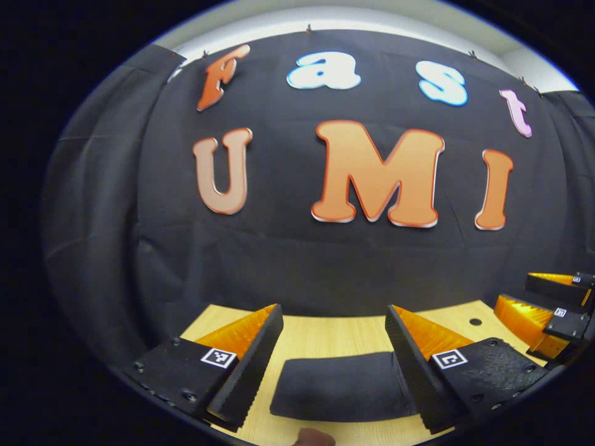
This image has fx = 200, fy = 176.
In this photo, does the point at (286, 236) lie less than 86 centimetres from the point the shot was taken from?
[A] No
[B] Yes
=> [B]
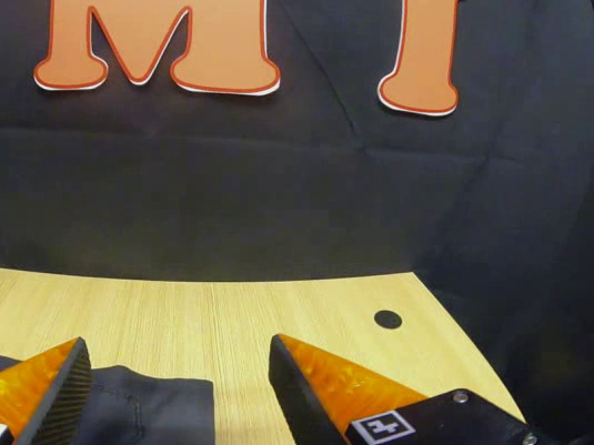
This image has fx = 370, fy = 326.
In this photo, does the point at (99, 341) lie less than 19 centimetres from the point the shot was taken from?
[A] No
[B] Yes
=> [A]
